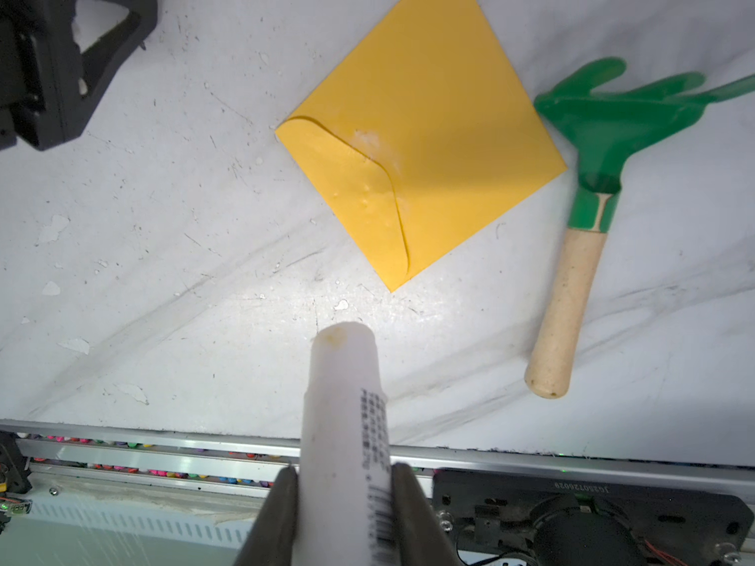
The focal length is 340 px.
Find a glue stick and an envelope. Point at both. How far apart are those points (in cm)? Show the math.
Glue stick: pixel (345, 562), depth: about 6.5 cm
Envelope: pixel (415, 138), depth: about 17.7 cm
Offset in the image plane: about 13.0 cm
Depth offset = 17.7 - 6.5 = 11.2 cm
Straight-line distance = sqrt(offset in the image plane^2 + depth offset^2) = sqrt(13.0^2 + 11.2^2) = 17.2 cm
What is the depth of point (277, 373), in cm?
24.9
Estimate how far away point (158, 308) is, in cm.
24.7
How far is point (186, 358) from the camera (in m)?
0.259
